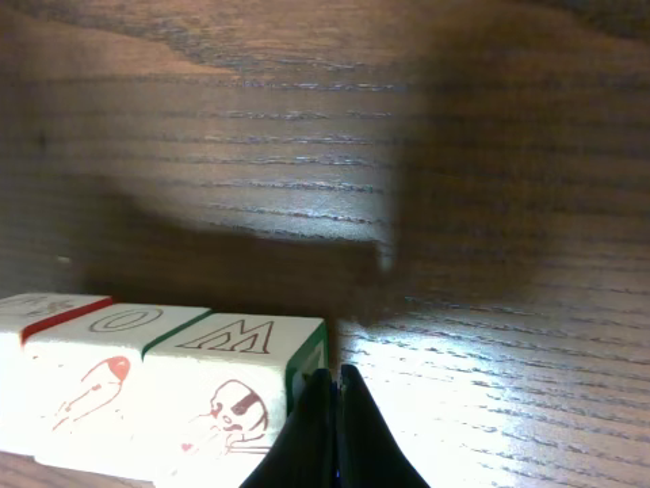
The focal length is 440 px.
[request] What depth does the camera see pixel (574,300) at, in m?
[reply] 0.094 m
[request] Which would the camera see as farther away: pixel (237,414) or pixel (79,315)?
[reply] pixel (79,315)
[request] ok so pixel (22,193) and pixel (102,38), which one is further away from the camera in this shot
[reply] pixel (22,193)
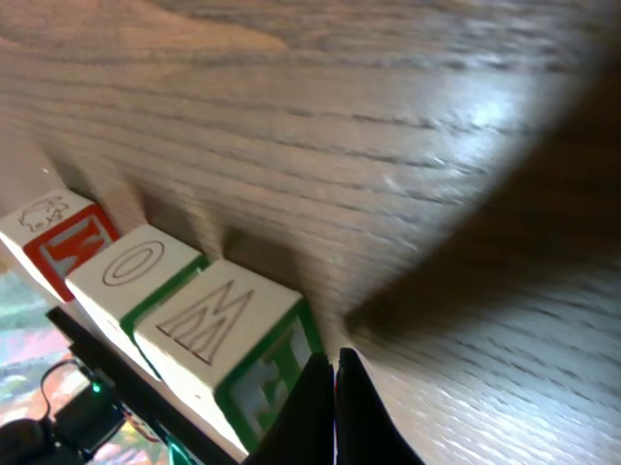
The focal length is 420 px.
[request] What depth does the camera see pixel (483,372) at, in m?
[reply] 0.075 m
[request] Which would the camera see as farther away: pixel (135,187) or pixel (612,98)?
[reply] pixel (135,187)
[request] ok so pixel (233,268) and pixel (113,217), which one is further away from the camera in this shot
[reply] pixel (113,217)
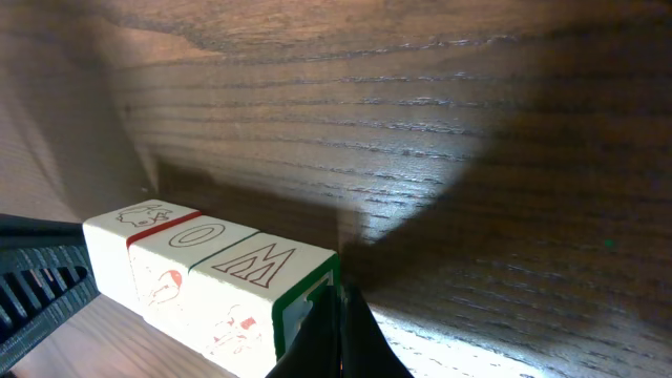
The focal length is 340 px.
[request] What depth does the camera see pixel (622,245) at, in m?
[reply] 0.064 m
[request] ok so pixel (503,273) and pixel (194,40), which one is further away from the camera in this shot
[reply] pixel (194,40)
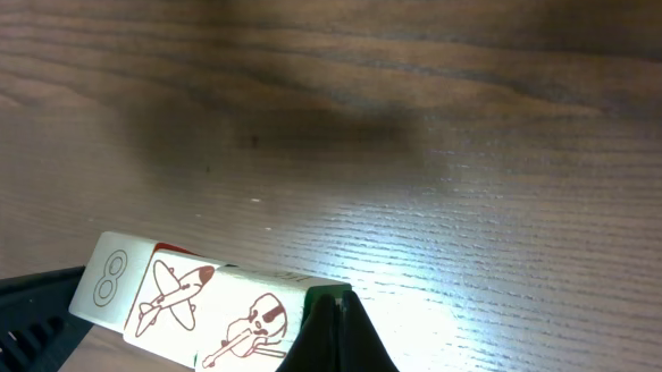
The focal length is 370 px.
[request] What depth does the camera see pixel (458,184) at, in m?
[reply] 0.174 m
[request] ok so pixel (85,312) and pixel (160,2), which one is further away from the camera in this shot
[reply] pixel (160,2)
